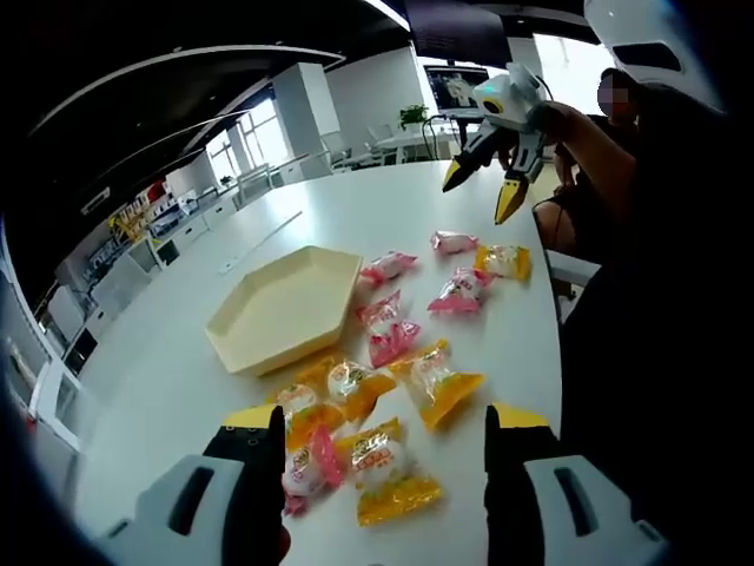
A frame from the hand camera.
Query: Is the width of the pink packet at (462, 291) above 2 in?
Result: No
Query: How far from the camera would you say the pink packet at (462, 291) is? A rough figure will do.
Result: That's 9 in.
